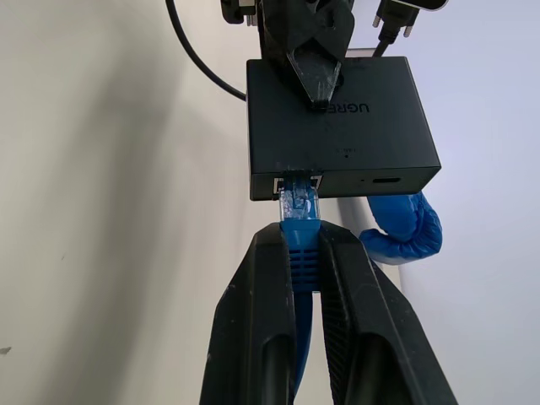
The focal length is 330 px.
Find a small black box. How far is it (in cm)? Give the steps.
Location: (369, 147)
Endpoints: (249, 130), (427, 125)
Apparent span = sqrt((427 - 249)^2 + (130 - 125)^2) = 178 px
Actual span ≈ 6.0 cm
Depth = focal length * actual span / apparent span = 330 * 6.0 / 178 = 11.1 cm
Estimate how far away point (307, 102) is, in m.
0.112
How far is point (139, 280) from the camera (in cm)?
21.0
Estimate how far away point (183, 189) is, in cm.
26.7
